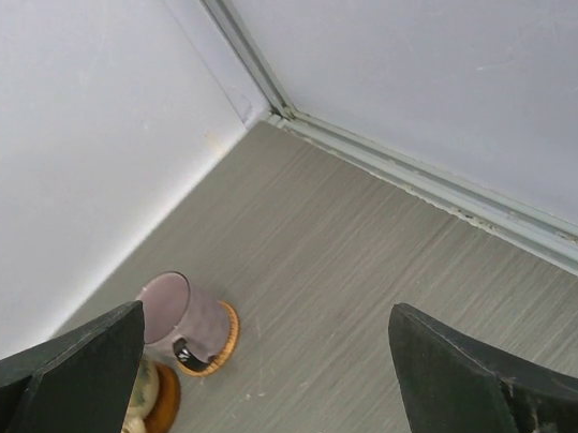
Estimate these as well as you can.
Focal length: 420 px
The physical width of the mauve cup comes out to seventy-nine millimetres.
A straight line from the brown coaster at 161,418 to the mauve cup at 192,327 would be one hundred twenty-seven millimetres long.
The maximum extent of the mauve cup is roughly one hundred twenty-eight millimetres.
